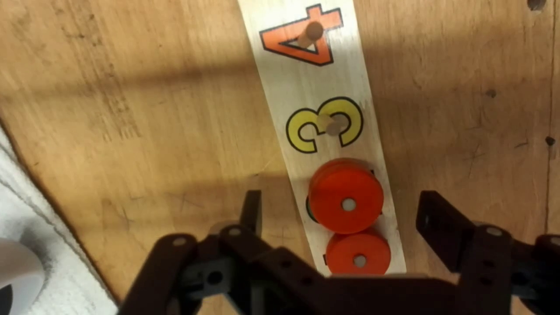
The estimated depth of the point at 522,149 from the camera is nineteen centimetres.
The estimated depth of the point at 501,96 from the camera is eighteen centimetres.
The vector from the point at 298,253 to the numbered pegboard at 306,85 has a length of eleven centimetres.
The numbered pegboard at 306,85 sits eighteen centimetres from the camera.
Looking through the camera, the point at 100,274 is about twenty-one centimetres away.
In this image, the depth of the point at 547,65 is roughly seventeen centimetres.
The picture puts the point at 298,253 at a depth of twenty-one centimetres.
